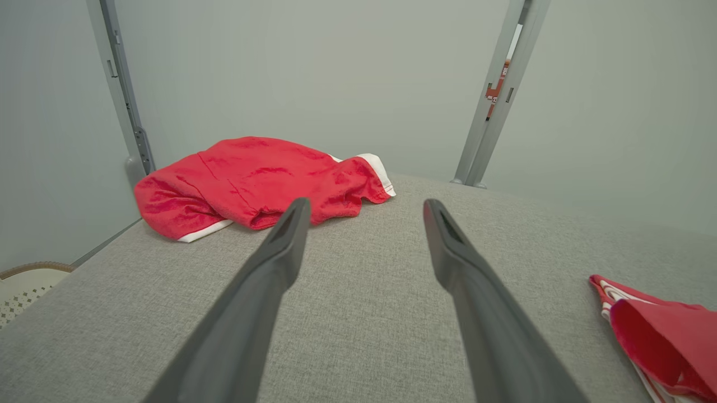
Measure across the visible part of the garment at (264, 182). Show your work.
Physical span ≈ 29.2 cm
Endpoints: (136, 200), (382, 166)
Apparent span = √((382 − 136)² + (200 − 166)²) = 248 px
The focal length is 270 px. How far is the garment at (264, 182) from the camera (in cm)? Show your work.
Depth = focal length × physical span ÷ apparent span = 270 × 29.2 ÷ 248 = 31.8 cm
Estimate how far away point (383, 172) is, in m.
0.380
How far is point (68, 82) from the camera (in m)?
0.477
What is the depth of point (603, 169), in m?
0.705
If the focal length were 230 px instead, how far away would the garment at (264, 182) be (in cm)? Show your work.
Depth = focal length × physical span ÷ apparent span = 230 × 29.2 ÷ 248 = 27.1 cm
